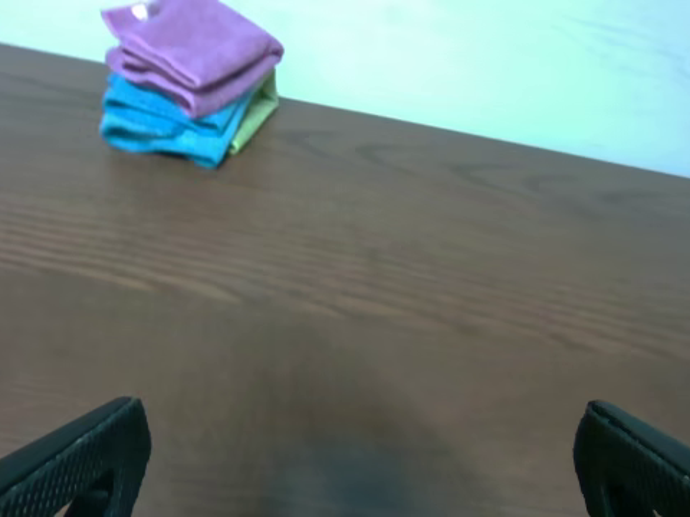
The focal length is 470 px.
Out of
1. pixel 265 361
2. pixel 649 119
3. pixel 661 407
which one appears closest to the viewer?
pixel 265 361

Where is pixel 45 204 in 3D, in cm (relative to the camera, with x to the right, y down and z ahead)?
(-24.0, -4.3, 37.8)

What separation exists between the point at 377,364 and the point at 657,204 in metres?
0.473

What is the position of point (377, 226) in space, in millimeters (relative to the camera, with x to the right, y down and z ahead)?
(30, -30, 434)

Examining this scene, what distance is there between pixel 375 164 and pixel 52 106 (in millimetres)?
341

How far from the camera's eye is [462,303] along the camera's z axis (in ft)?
1.240

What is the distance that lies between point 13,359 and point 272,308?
15.7 centimetres

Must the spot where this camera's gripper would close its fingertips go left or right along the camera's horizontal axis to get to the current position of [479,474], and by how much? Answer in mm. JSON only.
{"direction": "right", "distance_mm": 78}

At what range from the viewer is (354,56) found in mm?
572

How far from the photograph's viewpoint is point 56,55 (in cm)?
57.1

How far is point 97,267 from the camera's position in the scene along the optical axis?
0.338 metres

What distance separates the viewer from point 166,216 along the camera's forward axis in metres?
0.394

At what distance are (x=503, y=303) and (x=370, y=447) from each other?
0.179 m

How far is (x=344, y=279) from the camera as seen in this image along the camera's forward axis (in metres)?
0.376

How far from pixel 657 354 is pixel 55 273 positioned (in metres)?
0.467

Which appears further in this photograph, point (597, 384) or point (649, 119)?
point (649, 119)

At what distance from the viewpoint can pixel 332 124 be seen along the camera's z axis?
1.874 ft

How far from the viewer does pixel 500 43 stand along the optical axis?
21.97 inches

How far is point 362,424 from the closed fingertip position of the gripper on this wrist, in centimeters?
20.1

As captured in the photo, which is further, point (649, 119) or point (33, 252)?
point (649, 119)

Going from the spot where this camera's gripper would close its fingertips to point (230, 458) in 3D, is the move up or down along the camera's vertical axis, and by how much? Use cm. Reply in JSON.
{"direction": "down", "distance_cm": 7.6}

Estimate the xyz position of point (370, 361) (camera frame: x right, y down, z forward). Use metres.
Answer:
(0.017, 0.071, 0.321)

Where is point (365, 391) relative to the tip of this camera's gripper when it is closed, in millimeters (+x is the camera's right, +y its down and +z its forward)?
(12, 52, 207)

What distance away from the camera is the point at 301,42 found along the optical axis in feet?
1.852

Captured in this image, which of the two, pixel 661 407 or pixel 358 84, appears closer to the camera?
pixel 661 407

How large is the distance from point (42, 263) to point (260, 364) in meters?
0.174

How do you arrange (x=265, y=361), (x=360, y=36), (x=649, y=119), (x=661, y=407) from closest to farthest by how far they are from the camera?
(x=265, y=361) → (x=661, y=407) → (x=360, y=36) → (x=649, y=119)
